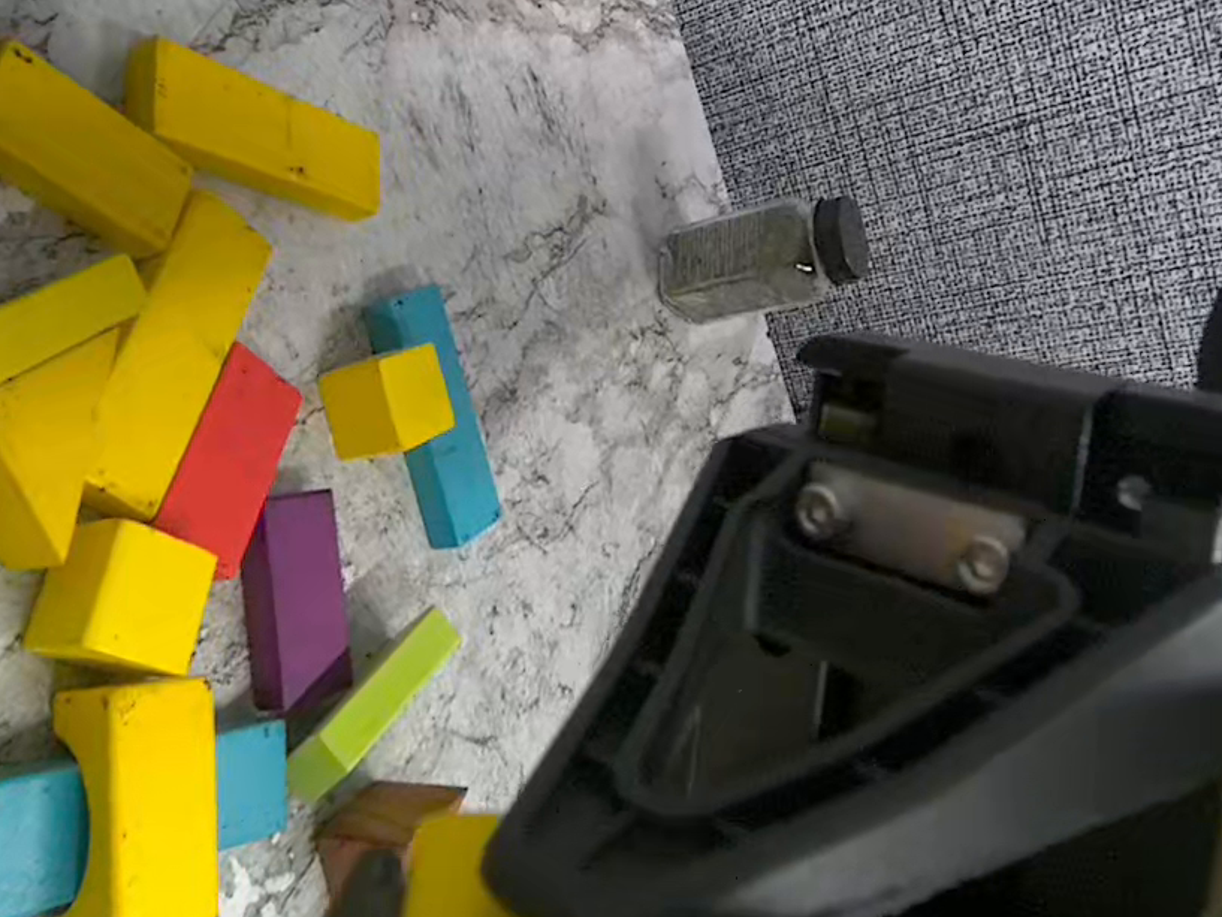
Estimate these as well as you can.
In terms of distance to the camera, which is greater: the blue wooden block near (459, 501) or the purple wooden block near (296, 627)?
Of the two, the blue wooden block near (459, 501) and the purple wooden block near (296, 627), the farther is the blue wooden block.
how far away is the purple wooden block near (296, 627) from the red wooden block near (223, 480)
The estimated distance from the purple wooden block near (296, 627) to the red wooden block near (223, 480) is 48 millimetres.
